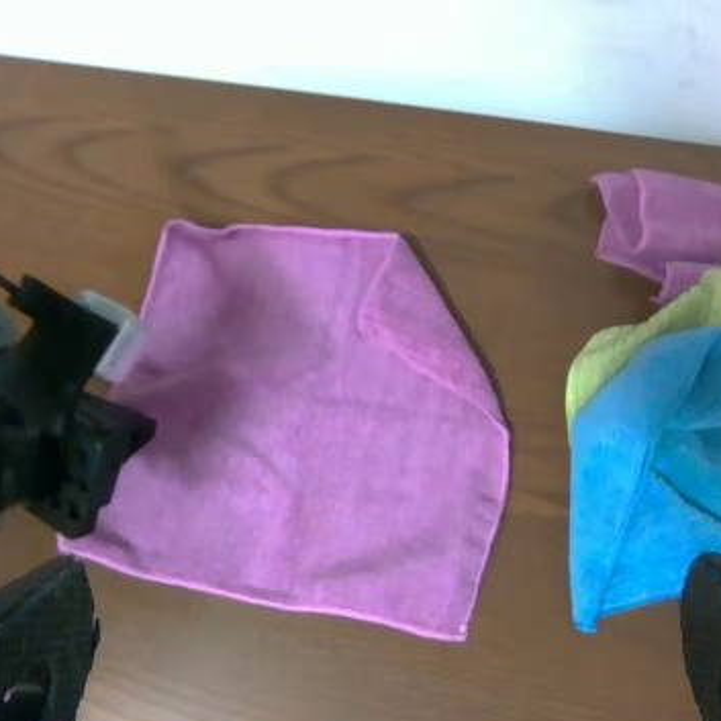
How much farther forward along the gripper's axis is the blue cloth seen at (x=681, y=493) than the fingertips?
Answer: About 27.8 cm.
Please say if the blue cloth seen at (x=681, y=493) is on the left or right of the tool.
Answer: Looks like right.
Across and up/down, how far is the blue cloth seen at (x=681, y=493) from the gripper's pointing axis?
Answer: Move 19.1 cm to the right and 17.8 cm down.
